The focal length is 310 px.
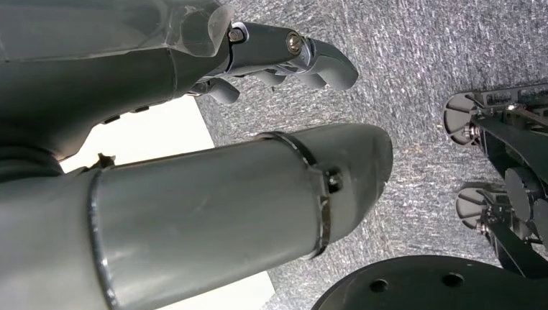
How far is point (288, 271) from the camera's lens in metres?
1.171

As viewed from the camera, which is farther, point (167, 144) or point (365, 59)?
point (167, 144)

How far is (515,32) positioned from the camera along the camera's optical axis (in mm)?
454

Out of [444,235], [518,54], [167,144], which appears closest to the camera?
[518,54]

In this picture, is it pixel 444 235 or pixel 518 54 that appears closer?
pixel 518 54

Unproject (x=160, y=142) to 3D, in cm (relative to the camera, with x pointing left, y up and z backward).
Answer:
(36.3, 4.1, -98.4)

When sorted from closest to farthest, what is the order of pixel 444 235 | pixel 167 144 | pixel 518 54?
pixel 518 54 → pixel 444 235 → pixel 167 144

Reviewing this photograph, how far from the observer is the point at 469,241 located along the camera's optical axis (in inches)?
25.23

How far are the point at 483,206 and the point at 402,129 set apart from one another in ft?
0.674

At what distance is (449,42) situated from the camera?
514mm

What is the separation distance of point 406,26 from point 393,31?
0.082 feet

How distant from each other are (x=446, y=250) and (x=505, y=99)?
1.197 feet

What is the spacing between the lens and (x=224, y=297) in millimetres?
1172

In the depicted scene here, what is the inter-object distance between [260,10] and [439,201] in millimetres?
586

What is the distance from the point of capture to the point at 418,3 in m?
0.520

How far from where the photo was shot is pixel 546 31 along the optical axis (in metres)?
0.434

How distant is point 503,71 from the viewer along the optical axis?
48.3 centimetres

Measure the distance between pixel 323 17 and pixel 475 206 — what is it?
47.8cm

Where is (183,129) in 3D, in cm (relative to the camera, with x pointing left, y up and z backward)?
(30.3, 8.4, -104.0)

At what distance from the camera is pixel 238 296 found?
1225mm

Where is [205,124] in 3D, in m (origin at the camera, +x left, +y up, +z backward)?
(0.243, 0.106, -1.095)
